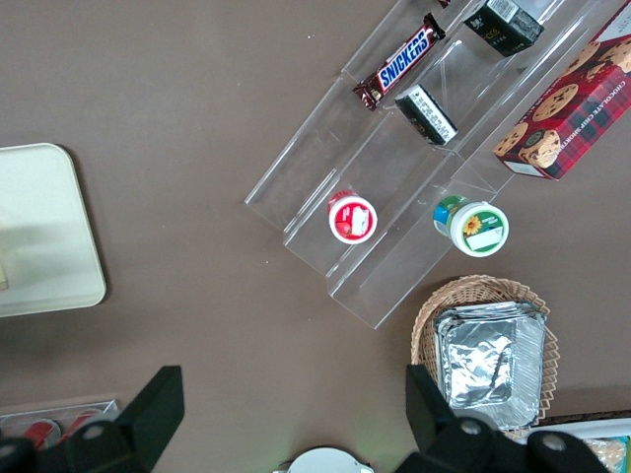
1. Would you say the spot at 490,167 lies more than 90 centimetres from where the camera is?
no
2. Which one is less deep in the scene, the spot at 193,377 or the spot at 381,311?
the spot at 381,311
3. i need the depth for the spot at 394,23
I need it in cm. A rough figure will do. Spell it out.
fifty-four centimetres
4. Give the 3D distance separating the spot at 376,161 and the spot at 394,23. I need it in cm. A rough figure will do. Spell it out.
nineteen centimetres
5. The spot at 376,161 — depth in cm? A rough figure will do. Spell it out.
fifty-nine centimetres
6. What's the z-distance of the spot at 328,195 from the camera in cm? A rough figure will do. Spell it out.
fifty-nine centimetres
7. How far away does the spot at 515,270 sit from the point where this was shot in cm? A rough figure will do. Spell it out.
sixty-four centimetres
